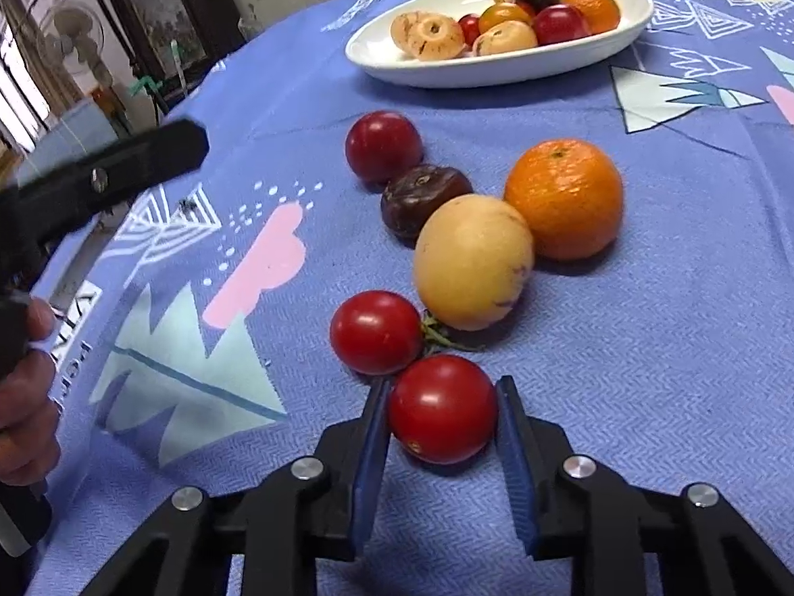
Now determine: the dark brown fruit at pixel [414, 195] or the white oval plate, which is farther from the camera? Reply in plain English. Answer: That would be the white oval plate.
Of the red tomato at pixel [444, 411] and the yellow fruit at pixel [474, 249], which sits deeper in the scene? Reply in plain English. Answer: the yellow fruit
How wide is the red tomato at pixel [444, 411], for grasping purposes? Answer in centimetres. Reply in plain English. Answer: It measures about 3.0 centimetres.
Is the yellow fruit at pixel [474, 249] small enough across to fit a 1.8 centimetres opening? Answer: no
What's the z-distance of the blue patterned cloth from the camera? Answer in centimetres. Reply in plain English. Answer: The depth is 11.1 centimetres.
